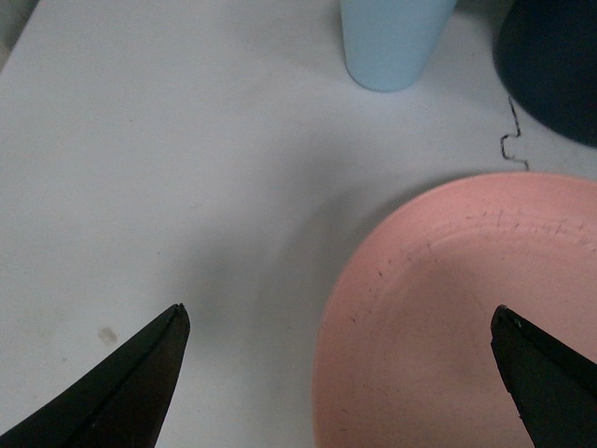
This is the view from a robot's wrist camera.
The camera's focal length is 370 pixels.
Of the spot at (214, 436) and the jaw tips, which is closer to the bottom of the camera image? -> the spot at (214, 436)
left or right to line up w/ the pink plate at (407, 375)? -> right
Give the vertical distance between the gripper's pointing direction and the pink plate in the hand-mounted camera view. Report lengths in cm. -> down: 9.5 cm
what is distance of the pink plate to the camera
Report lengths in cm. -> 19.5 cm
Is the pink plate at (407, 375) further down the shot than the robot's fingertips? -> yes
